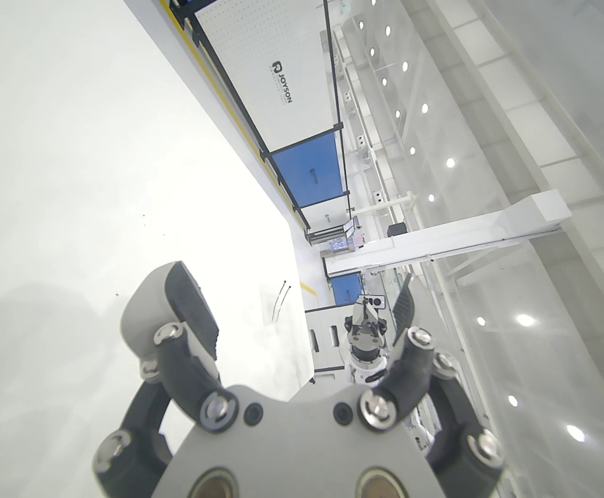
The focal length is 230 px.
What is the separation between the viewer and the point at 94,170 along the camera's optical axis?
0.196 metres

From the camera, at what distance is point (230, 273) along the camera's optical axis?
39.4 centimetres

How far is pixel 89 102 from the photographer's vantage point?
7.96 inches

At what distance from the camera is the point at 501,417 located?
10.728 ft

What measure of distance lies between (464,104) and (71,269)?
4.512 m

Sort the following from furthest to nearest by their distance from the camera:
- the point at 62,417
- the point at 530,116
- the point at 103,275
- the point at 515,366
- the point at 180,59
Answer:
the point at 515,366, the point at 530,116, the point at 180,59, the point at 103,275, the point at 62,417

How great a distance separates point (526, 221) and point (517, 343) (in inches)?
71.60

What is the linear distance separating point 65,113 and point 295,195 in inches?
121.02

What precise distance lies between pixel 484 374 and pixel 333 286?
2971 mm

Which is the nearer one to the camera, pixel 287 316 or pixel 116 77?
pixel 116 77

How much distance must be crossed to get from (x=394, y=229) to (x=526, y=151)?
1863 millimetres

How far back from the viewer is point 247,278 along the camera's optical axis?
1.486ft

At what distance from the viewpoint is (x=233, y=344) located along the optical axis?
1.172ft

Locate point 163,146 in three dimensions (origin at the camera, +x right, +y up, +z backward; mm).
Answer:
(-182, 158, -296)

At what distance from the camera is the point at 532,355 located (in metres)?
2.650

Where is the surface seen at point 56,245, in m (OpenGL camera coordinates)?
(-0.180, 0.012, -0.157)

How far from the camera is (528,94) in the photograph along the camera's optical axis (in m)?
2.318

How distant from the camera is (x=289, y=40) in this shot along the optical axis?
1.528 metres

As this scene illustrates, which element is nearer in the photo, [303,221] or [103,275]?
[103,275]

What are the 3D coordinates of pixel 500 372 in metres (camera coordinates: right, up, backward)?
(3.194, -1.730, -3.241)

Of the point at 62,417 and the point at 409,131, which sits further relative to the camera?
the point at 409,131

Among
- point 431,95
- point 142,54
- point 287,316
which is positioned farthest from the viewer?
point 431,95

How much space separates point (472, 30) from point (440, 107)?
98.2 centimetres
